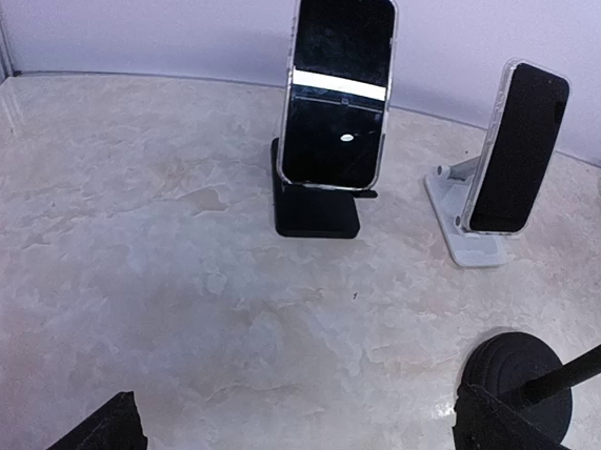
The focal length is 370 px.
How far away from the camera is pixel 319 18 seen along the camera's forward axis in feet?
0.752

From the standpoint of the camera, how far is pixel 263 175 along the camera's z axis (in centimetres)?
33.6

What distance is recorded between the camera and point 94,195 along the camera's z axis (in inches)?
11.38

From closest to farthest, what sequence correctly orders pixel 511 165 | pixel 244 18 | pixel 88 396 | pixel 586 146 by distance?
1. pixel 88 396
2. pixel 511 165
3. pixel 244 18
4. pixel 586 146

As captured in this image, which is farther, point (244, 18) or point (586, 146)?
point (586, 146)

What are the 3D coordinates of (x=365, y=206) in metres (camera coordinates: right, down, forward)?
(0.059, -0.017, 0.336)

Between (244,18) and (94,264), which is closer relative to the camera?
(94,264)

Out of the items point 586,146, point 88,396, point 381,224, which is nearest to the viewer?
point 88,396

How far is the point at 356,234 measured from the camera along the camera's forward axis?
0.309 metres

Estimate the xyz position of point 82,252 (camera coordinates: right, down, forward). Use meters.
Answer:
(-0.169, 0.021, 0.254)

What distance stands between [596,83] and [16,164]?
0.767 m

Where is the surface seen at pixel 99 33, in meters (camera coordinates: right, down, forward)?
(-0.257, -0.249, 0.387)

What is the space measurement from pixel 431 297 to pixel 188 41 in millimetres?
396

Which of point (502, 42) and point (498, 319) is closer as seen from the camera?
point (498, 319)

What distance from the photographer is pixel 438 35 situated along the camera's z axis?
39.9 centimetres

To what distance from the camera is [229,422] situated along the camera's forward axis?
205mm

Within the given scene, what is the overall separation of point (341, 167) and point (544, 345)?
0.750ft

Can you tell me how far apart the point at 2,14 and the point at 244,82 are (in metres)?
0.373

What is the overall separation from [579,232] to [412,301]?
29.3 centimetres

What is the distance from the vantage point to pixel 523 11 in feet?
1.169

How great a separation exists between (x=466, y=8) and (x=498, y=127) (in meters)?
0.229

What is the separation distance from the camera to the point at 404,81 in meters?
0.457

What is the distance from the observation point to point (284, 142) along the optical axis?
0.828 feet
